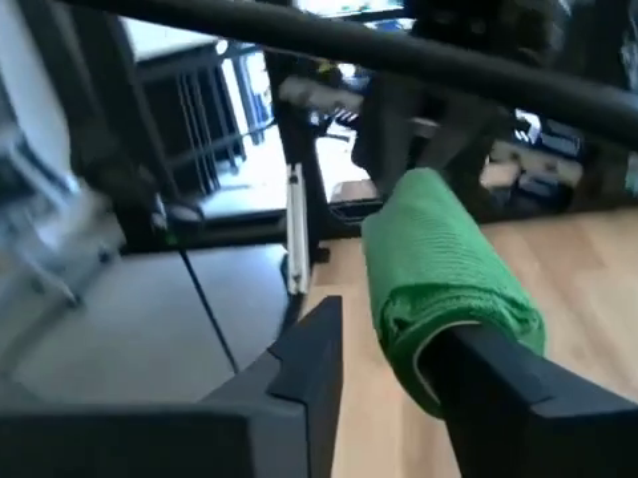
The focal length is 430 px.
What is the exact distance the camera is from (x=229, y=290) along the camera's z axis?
517 mm

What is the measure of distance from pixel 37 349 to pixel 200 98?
1669 mm

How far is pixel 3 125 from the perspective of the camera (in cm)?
190.7

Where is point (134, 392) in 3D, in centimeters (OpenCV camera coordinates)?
(-60.1, 50.3, 144.6)

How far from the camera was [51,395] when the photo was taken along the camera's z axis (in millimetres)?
1519

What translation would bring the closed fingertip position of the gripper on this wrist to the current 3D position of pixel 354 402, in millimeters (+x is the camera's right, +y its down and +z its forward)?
(10, 110, 229)

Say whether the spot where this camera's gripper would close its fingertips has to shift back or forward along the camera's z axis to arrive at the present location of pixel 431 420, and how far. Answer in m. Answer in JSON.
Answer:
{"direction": "forward", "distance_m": 0.201}

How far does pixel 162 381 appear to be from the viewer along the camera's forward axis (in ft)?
4.80

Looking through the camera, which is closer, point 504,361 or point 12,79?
point 504,361

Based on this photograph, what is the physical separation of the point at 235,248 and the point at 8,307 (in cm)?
200.8

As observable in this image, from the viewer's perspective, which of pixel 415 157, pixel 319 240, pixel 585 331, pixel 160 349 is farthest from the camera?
pixel 160 349

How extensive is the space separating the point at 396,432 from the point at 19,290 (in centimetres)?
243.7

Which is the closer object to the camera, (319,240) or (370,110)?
(370,110)

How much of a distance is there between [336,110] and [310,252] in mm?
316

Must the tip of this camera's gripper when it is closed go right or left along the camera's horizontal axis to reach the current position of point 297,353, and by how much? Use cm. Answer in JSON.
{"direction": "left", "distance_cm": 2.2}

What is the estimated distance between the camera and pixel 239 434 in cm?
3.6

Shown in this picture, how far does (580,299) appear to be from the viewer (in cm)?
38.3

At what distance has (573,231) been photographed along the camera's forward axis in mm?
478

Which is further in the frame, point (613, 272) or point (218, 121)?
point (218, 121)

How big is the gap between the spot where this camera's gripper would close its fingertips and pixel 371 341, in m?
0.29

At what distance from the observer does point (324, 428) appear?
0.247ft

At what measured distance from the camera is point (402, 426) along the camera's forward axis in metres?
0.31

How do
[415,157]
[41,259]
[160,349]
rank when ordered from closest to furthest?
[415,157] → [160,349] → [41,259]

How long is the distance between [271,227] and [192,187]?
2.37 meters

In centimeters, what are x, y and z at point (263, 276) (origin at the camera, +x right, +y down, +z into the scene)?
(-6.5, 4.6, 52.4)

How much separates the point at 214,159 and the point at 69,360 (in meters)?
1.62

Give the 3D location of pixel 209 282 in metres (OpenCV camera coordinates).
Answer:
(-0.135, 0.053, 0.543)
